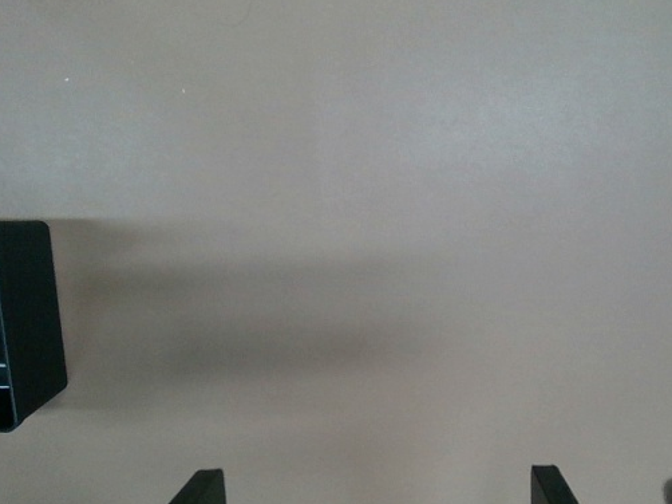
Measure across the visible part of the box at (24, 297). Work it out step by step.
Real size ≈ 22.8 cm
Endpoints: (24, 221), (24, 420)
Size in pixels = 420 - 221 = 199 px
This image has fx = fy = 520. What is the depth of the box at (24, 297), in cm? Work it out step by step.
Depth = focal length * real size / size in pixels = 520 * 22.8 / 199 = 59.6 cm
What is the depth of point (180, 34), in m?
0.591
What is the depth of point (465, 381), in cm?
66.9
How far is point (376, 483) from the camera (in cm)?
70.2
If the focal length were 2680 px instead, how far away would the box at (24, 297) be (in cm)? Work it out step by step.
Depth = focal length * real size / size in pixels = 2680 * 22.8 / 199 = 307.1 cm
